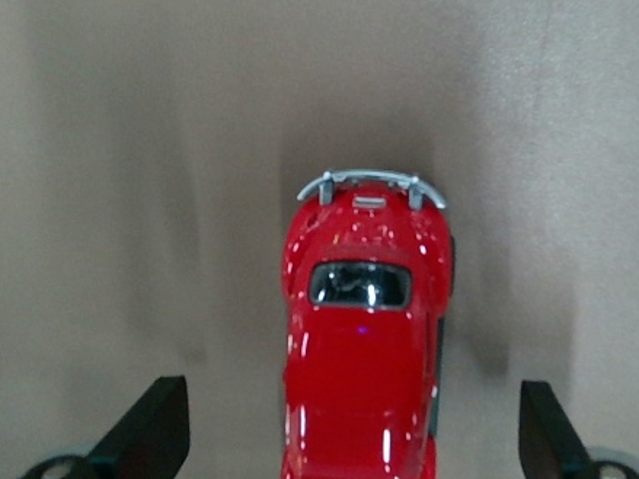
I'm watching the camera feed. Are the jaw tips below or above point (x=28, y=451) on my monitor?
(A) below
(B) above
(B)
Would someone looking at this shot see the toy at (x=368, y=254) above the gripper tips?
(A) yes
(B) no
(A)
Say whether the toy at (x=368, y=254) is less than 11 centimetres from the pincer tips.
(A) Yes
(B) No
(A)
